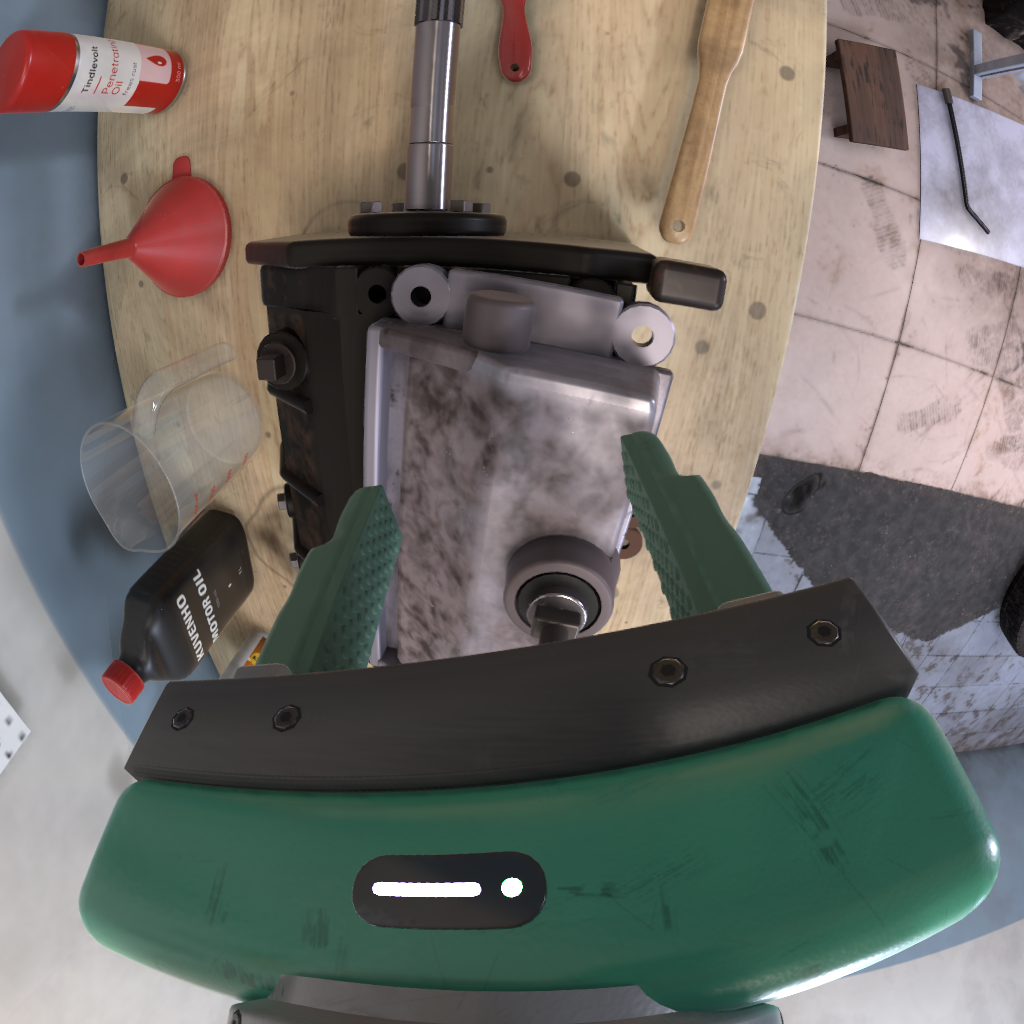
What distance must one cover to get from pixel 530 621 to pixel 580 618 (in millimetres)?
22

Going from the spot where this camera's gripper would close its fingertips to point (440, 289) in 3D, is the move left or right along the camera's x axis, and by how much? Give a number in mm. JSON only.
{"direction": "left", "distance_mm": 29}

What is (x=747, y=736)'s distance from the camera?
49mm

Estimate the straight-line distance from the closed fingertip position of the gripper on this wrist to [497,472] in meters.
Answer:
0.05

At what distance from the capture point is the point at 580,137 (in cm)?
29.5

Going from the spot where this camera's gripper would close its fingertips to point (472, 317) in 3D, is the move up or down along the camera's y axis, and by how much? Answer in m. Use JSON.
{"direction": "up", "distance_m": 0.068}

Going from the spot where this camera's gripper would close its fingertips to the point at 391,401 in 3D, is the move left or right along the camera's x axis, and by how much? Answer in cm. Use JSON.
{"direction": "left", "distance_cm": 5.6}

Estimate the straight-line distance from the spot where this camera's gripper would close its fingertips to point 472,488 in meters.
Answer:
0.07

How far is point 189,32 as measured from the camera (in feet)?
0.83

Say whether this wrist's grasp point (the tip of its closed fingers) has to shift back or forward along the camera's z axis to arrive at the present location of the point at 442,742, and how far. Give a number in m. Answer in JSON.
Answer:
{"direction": "back", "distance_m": 0.097}

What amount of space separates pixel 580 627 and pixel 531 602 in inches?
0.89

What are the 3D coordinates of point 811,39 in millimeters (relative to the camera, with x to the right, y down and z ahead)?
(215, -339, 217)

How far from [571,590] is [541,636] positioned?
2.3 centimetres

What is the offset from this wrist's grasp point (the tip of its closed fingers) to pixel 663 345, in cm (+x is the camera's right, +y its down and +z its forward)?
(6.7, -6.5, 5.7)

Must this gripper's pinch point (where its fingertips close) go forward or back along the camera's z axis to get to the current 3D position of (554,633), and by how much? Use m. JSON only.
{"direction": "forward", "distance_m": 0.042}

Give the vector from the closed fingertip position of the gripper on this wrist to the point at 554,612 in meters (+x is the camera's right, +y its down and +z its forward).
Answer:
(0.019, 0.047, 0.051)

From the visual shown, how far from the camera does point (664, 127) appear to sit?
281 millimetres

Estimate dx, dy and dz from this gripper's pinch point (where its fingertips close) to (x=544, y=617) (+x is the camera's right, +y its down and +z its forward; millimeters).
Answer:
(15, 48, 48)

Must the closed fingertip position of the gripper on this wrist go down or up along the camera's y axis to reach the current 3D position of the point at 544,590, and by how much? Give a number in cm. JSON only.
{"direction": "down", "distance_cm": 3.9}

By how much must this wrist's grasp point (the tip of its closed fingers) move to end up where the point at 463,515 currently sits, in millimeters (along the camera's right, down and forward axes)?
(-19, 8, 76)
